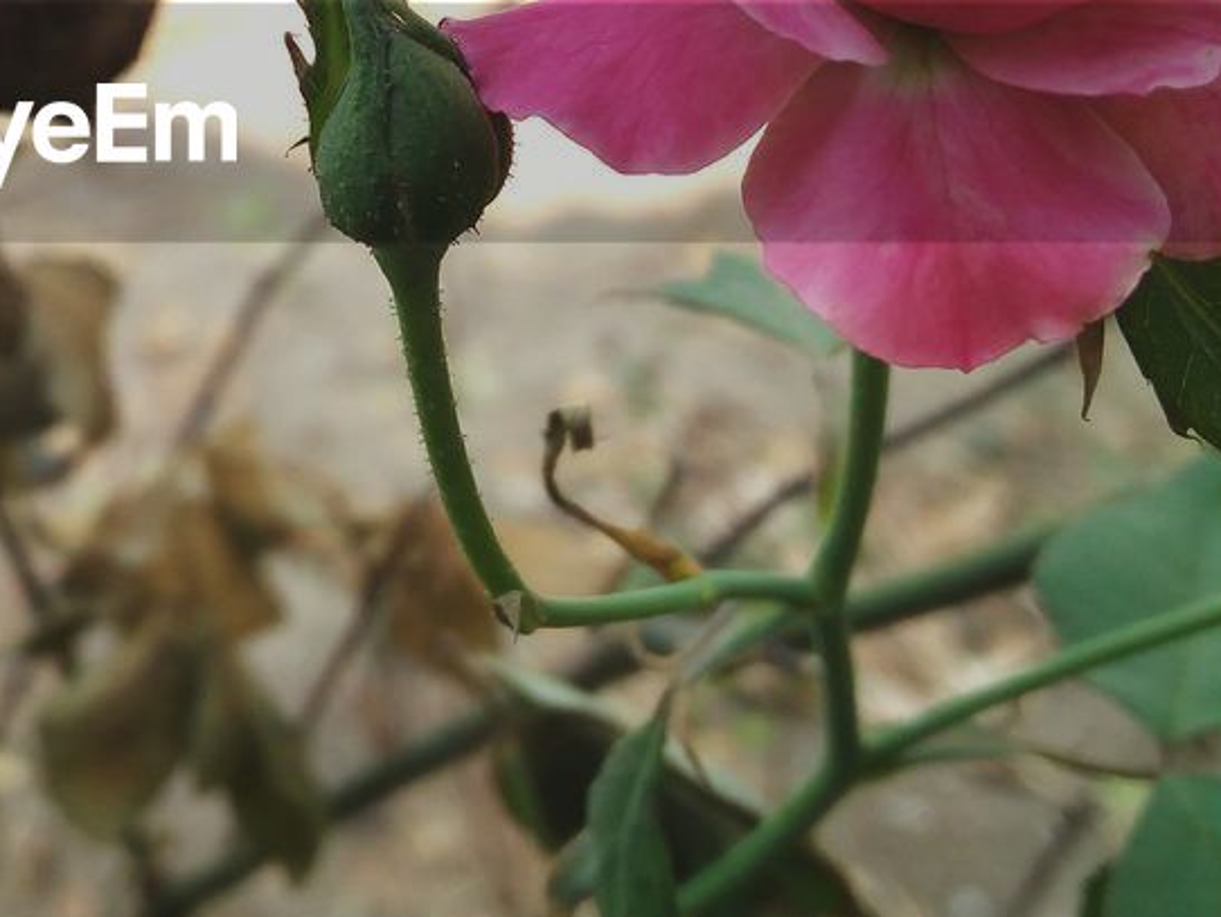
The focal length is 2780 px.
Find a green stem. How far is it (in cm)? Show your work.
Location: (474, 510)
Endpoints: (377, 255), (681, 613)
Span in pixels = sqrt((681 - 377)^2 + (613 - 255)^2) = 470 px
True span: about 3.2 cm
Distance = focal length * true span / span in pixels = 2780 * 3.2 / 470 = 18.9 cm
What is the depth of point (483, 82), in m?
0.18
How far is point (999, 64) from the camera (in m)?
0.17
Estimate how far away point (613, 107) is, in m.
0.18
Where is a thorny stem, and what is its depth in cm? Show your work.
Location: (845, 562)
Endpoints: (834, 780), (863, 354)
Span in pixels = sqrt((863 - 834)^2 + (780 - 354)^2) = 427 px
True span: about 3.2 cm
Distance = focal length * true span / span in pixels = 2780 * 3.2 / 427 = 20.8 cm
